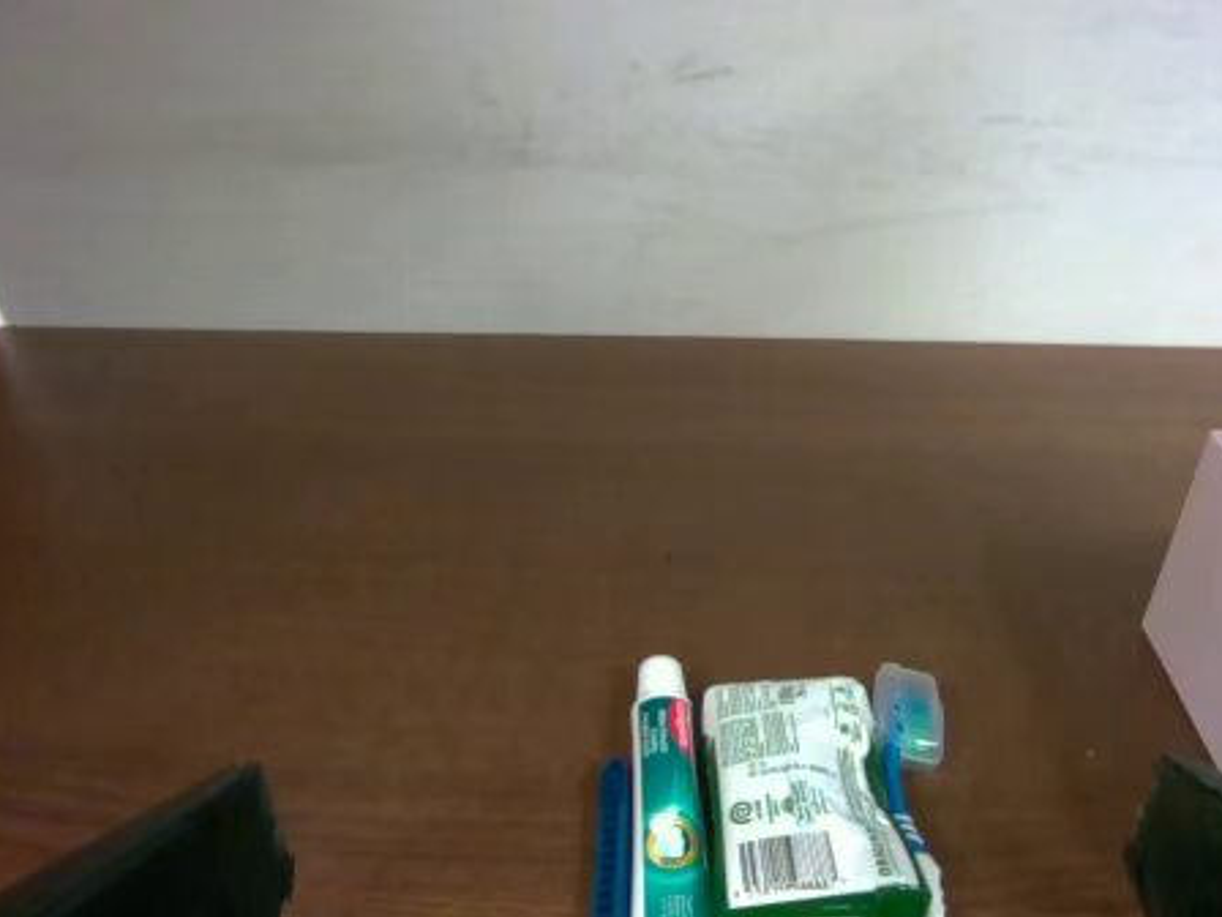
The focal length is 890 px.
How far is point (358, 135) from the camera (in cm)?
55.9
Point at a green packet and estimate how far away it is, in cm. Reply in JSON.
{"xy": [819, 888], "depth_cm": 23.4}
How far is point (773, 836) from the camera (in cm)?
24.6
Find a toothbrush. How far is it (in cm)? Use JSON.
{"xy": [906, 691], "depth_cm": 32.0}
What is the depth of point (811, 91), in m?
0.536
